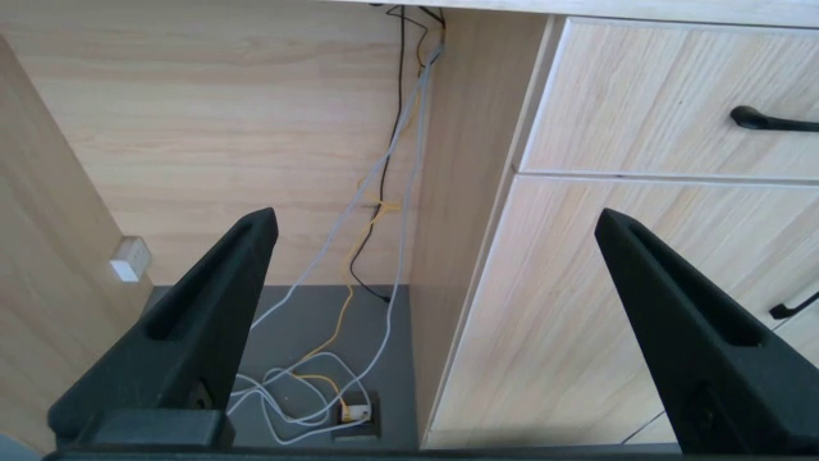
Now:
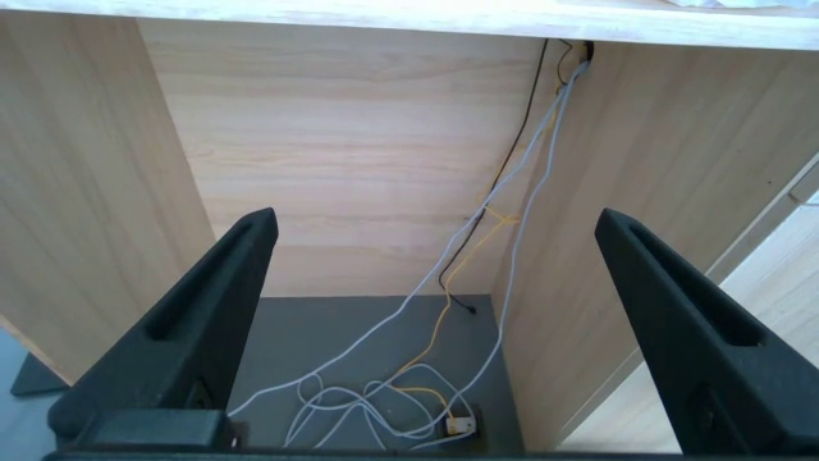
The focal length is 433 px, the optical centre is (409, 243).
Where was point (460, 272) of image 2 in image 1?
[371, 260]
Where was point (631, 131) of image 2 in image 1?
[457, 111]
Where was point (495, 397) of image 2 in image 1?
[397, 386]
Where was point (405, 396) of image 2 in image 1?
[304, 383]
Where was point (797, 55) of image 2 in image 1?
[513, 24]
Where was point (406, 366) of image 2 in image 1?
[310, 354]
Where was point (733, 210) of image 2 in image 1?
[491, 184]
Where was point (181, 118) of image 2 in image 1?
[54, 102]
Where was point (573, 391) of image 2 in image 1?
[435, 377]
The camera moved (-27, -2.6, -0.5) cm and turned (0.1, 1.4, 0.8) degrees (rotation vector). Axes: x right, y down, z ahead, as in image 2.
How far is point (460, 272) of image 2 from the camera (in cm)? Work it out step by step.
Same point in image 1: (371, 260)
Lens distortion: small
With the camera's turn undone = (371, 260) rotated by (-0.1, -1.4, -0.8) degrees = (361, 261)
Parallax in x = 361 − 460 = -99 px
Pixels from centre = 361 − 409 = -48 px
Depth = (focal length × move right − pixels from centre × move ahead) / parallax = (433 × (-27) − (-48) × (-0.5)) / (-99) = (-11691 − 24) / (-99) = -11715 / (-99) = 118.3 cm
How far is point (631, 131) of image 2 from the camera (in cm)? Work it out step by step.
Same point in image 1: (457, 111)
Lens distortion: small
With the camera's turn undone = (457, 111) rotated by (-0.1, -1.4, -0.8) degrees = (444, 112)
Parallax in x = 444 − 631 = -187 px
Pixels from centre = 444 − 409 = 35 px
Depth = (focal length × move right − pixels from centre × move ahead) / parallax = (433 × (-27) − 35 × (-0.5)) / (-187) = (-11691 − (-17.5)) / (-187) = -11673.5 / (-187) = 62.4 cm
